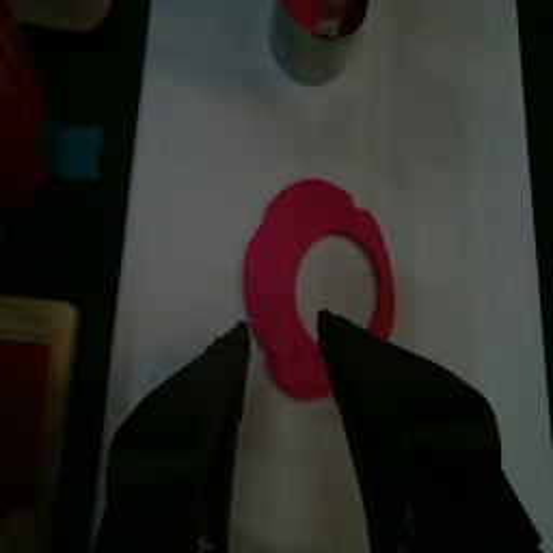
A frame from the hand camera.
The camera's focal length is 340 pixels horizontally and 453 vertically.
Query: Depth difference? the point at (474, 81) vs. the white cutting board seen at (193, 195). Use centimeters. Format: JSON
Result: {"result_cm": 5.4}
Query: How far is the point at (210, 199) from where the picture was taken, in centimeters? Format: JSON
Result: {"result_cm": 21.6}
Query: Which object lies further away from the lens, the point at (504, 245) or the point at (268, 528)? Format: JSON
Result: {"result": "point at (504, 245)"}
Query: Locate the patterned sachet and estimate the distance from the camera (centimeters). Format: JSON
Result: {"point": null, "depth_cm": null}
